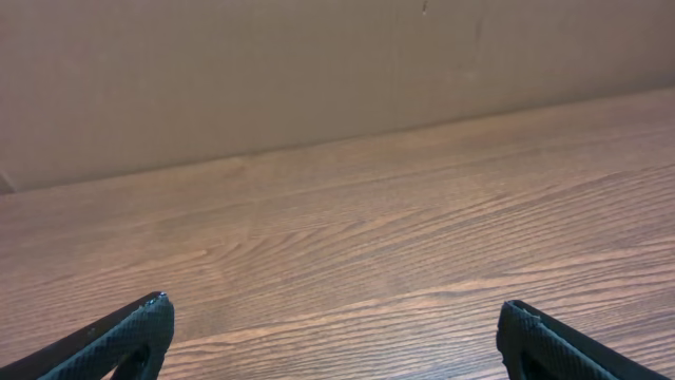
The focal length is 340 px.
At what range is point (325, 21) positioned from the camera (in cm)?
51.3

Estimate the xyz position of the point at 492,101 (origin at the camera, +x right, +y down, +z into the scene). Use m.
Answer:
(0.289, -0.168, 0.643)

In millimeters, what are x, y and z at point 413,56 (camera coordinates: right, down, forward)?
(125, -222, 565)

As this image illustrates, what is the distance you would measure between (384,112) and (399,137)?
0.053m

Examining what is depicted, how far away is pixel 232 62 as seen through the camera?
0.524m

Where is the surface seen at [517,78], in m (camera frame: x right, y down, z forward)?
(0.329, -0.207, 0.626)

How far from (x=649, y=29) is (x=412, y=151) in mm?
503

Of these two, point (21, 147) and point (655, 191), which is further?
point (21, 147)

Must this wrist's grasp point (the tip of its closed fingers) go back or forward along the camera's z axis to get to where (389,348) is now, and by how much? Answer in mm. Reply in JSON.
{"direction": "forward", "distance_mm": 170}

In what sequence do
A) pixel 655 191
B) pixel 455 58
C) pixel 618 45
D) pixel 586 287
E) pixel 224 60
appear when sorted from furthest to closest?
pixel 618 45
pixel 455 58
pixel 224 60
pixel 655 191
pixel 586 287

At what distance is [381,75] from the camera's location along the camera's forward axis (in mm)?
574

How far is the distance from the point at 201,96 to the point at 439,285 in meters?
0.454

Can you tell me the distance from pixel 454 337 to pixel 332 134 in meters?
0.426

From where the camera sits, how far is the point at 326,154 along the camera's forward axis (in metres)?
0.578

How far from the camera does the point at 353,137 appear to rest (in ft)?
2.065

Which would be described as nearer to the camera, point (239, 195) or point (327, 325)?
point (327, 325)

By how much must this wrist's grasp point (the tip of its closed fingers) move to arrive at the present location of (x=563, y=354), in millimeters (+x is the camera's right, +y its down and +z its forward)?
(47, -1, -26)

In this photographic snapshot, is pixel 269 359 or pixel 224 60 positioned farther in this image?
pixel 224 60

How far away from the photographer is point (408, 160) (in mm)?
530

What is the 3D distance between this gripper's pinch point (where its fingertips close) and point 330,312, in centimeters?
21.8

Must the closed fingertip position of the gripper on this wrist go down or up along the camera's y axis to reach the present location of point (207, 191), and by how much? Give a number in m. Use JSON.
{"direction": "up", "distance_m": 0.033}

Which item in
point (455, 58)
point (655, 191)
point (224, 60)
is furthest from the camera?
point (455, 58)

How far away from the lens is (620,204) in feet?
1.280

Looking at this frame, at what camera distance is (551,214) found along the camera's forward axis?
15.18 inches

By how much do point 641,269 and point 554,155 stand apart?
234 mm

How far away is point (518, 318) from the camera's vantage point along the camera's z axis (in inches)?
3.38

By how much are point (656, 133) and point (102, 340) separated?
2.368 ft
